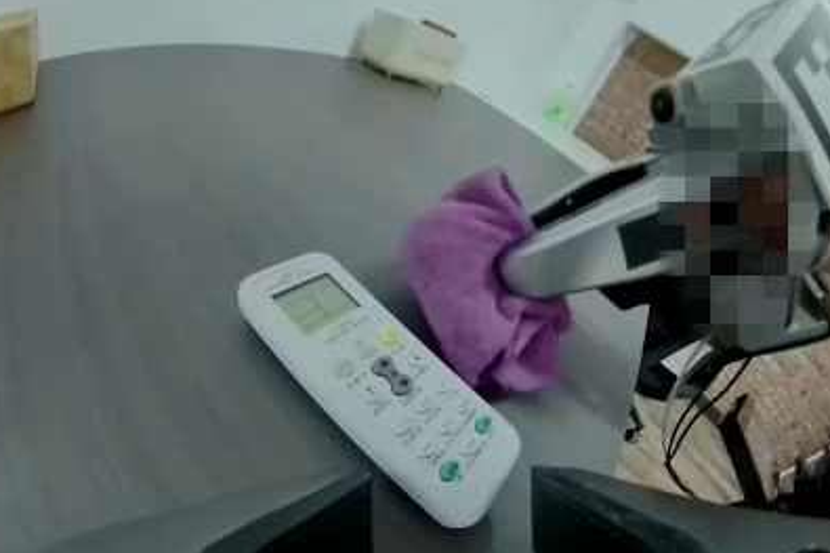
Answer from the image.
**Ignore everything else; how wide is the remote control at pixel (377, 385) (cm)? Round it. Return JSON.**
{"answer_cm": 5}

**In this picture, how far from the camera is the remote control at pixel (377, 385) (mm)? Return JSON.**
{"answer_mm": 111}

